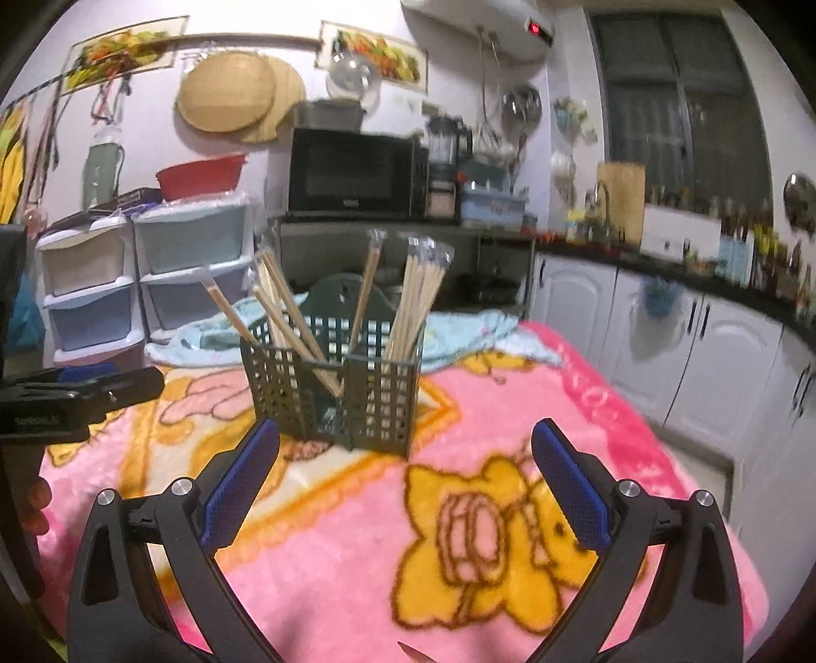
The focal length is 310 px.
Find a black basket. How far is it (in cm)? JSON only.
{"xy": [372, 415], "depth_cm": 28.5}
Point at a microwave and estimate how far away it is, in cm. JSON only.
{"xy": [324, 173], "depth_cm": 76.6}
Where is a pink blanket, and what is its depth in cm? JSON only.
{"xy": [452, 553], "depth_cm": 19.1}
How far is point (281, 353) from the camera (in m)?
0.28
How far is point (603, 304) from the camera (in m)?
1.16
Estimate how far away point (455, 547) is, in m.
0.20
